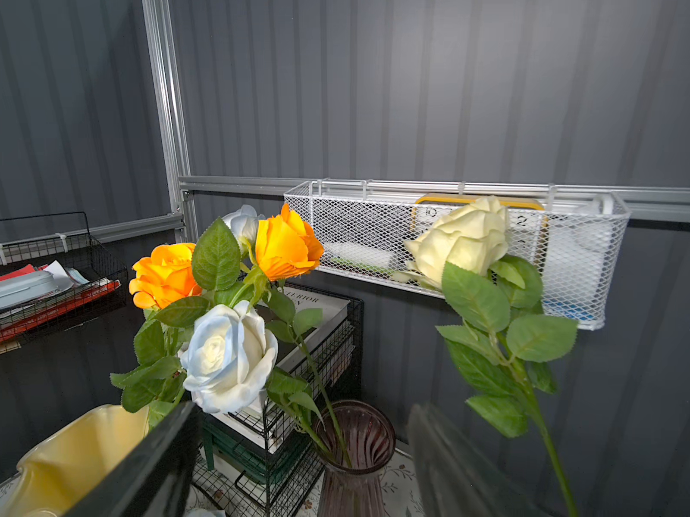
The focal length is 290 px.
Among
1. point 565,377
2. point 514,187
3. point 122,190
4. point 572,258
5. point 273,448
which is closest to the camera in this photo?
point 572,258

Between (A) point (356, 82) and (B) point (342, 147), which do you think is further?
(B) point (342, 147)

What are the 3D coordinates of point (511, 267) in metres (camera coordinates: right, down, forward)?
(0.137, 0.007, 0.264)

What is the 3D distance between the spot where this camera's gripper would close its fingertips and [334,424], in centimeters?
29.8

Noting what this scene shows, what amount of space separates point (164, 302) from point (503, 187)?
1.370ft

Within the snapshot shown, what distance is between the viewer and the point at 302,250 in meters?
0.236

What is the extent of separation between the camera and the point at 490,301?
230 millimetres

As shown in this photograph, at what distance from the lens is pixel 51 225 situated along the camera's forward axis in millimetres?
491

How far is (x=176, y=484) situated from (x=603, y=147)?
0.487 metres

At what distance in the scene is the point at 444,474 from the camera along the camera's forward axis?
0.266 ft

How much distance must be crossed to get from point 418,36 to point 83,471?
0.675m

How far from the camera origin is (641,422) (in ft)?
1.387

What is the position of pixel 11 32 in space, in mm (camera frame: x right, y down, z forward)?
(-566, -359, 412)

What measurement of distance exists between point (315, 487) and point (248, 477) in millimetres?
144

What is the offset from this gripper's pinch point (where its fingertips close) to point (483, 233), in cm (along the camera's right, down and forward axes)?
(11.2, -6.6, 13.4)

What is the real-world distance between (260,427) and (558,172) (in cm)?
47.2

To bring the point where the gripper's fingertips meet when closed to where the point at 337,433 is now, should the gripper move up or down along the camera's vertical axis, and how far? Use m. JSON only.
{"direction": "down", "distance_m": 0.151}

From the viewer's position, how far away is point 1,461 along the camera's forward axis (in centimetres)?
46.9

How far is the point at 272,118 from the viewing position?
559 mm

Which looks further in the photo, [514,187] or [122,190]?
[122,190]

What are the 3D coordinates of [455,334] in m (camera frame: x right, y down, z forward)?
(0.094, 0.062, 0.271)

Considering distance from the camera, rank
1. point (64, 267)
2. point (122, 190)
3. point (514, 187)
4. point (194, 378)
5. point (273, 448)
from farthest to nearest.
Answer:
point (122, 190) → point (64, 267) → point (514, 187) → point (273, 448) → point (194, 378)

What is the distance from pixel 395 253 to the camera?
0.413 meters

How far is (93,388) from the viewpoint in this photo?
59.9 centimetres

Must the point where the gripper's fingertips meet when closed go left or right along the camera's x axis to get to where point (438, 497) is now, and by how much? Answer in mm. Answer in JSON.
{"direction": "right", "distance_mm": 36}

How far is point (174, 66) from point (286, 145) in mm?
369

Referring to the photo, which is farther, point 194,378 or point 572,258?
point 572,258
